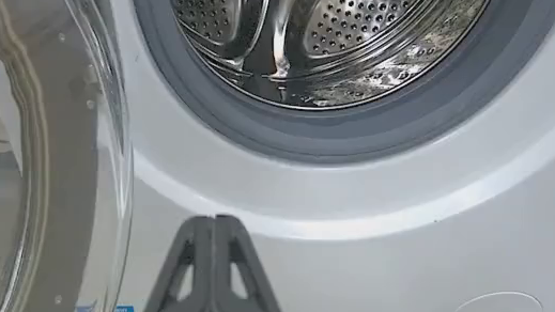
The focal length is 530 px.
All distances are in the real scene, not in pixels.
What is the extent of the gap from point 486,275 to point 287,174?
25.0cm

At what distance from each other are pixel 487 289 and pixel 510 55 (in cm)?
26.6

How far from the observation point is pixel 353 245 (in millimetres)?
540

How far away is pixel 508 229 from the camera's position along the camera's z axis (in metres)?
0.541

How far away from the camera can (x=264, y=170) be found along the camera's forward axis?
19.92 inches

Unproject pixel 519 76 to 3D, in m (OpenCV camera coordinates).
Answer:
(0.205, -0.067, 0.476)

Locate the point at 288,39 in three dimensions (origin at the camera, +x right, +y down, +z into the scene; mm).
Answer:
(13, -179, 833)

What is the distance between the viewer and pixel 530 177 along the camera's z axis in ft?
1.665

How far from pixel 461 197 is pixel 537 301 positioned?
188 mm

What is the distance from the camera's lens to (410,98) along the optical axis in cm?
51.1

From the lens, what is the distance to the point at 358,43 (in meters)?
0.821

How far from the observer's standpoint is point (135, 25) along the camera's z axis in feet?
1.386

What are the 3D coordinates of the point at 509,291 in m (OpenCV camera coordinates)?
(0.255, 0.151, 0.594)

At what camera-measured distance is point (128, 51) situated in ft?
1.419

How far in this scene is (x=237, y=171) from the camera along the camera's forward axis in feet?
1.657

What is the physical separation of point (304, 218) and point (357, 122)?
0.110 meters

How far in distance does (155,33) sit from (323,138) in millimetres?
179

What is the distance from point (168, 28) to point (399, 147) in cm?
23.6
